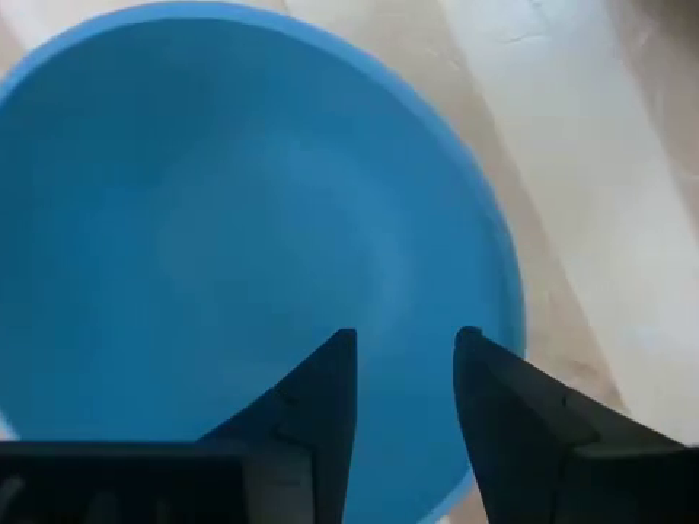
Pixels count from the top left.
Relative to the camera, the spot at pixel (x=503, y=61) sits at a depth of 15.3cm.
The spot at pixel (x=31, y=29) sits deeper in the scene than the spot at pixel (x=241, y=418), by 11.6cm.
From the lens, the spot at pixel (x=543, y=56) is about 15.1cm away.
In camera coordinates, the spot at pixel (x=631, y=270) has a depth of 16.3cm.
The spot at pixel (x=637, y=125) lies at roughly 15.1cm from the camera.
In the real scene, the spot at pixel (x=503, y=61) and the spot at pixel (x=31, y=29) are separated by 17.4cm, point to point.
